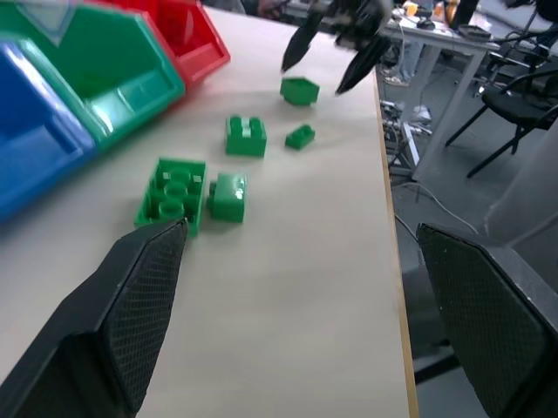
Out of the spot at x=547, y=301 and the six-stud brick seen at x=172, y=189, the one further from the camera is the six-stud brick seen at x=172, y=189.
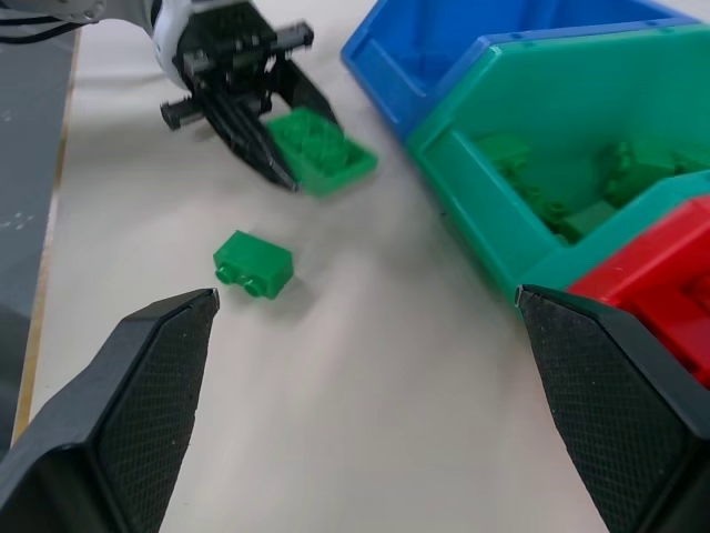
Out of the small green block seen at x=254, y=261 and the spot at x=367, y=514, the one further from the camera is the small green block seen at x=254, y=261.
